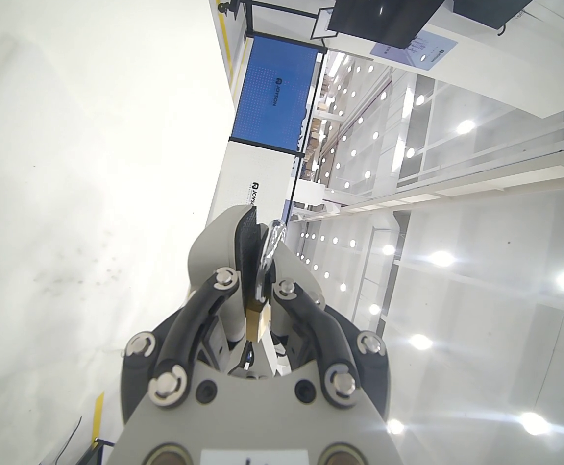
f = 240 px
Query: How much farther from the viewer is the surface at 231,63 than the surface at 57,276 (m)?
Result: 2.43 metres
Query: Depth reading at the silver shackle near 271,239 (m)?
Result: 0.11 metres
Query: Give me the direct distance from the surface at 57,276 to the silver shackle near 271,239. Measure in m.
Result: 0.19 metres
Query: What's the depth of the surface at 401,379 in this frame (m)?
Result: 4.22 metres
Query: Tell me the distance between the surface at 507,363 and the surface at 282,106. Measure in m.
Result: 4.47 metres
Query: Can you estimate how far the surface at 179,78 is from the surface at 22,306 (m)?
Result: 0.29 metres
